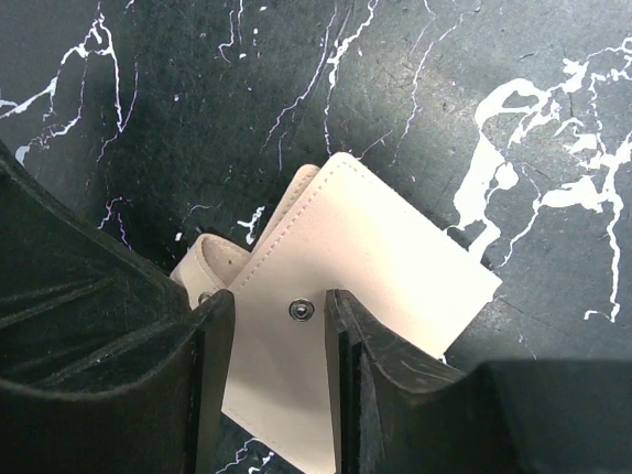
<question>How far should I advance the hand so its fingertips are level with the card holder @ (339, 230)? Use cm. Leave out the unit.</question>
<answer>1.8</answer>
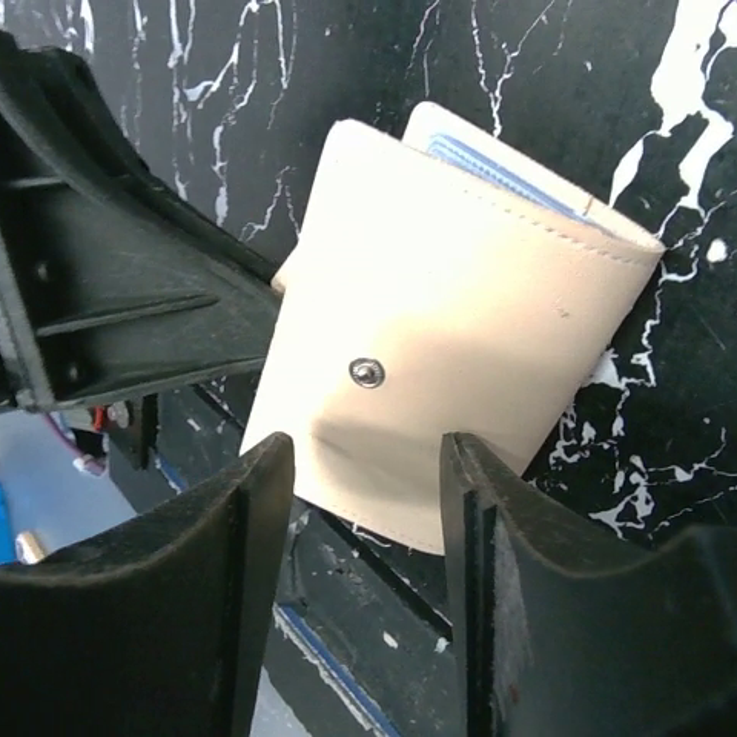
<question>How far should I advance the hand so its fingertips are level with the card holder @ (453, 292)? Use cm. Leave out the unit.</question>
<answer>1.4</answer>
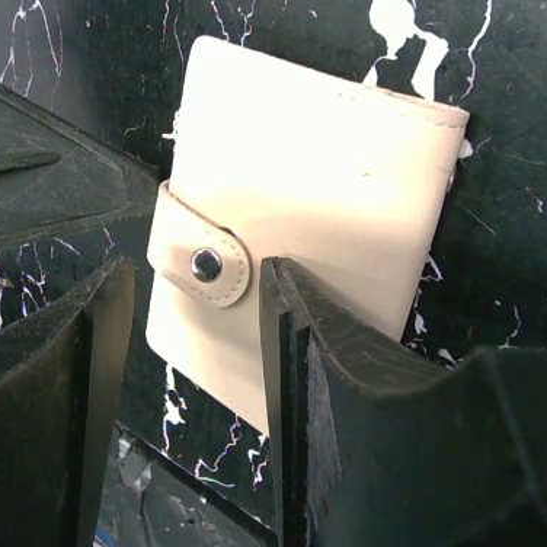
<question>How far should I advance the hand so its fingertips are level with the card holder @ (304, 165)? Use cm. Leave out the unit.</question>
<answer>1.3</answer>
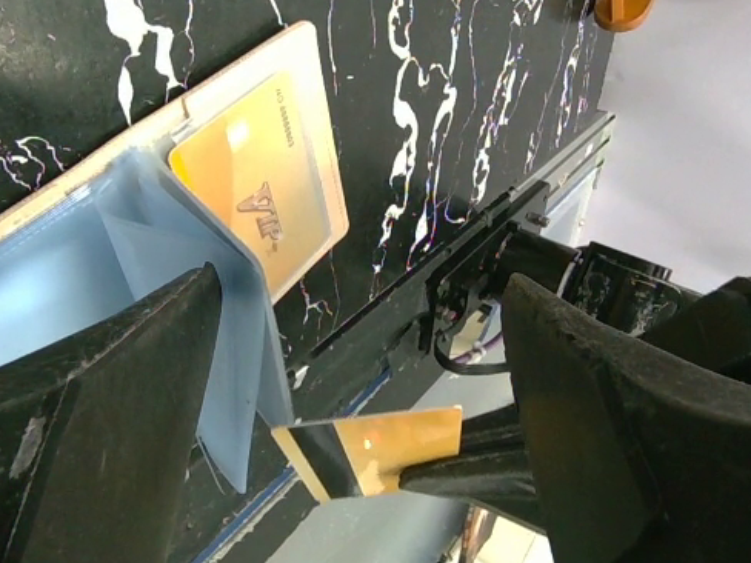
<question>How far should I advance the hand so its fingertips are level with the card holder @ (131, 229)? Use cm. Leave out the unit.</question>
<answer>1.9</answer>
